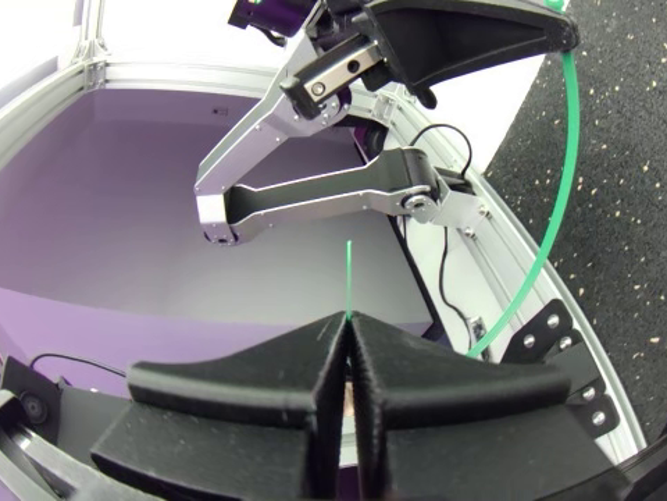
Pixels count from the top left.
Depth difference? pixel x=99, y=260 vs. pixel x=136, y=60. Around 0.86 metres deeper.
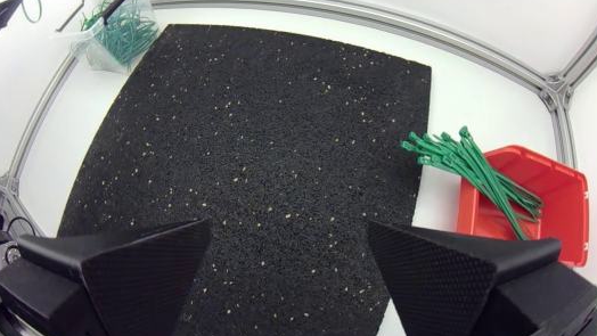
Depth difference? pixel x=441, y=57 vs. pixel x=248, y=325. Around 0.14 metres deeper.
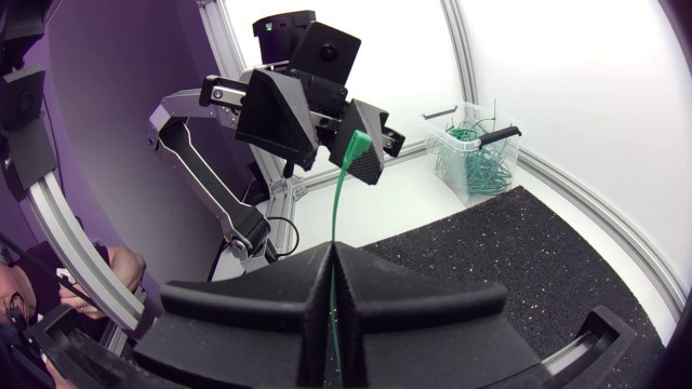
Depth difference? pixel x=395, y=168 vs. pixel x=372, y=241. Around 0.27 metres deeper.
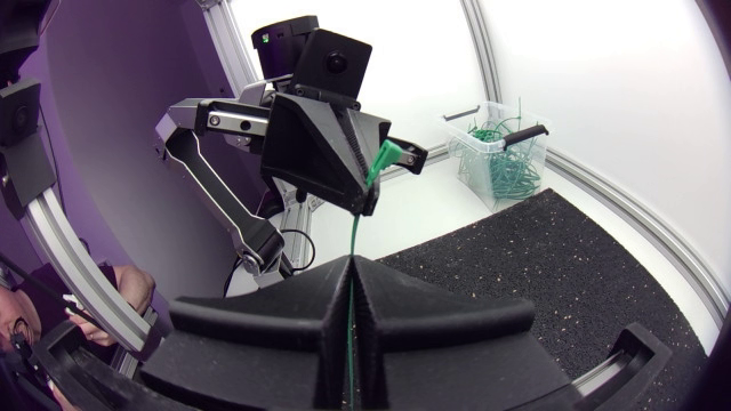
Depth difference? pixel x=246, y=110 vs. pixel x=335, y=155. Around 0.04 metres deeper.
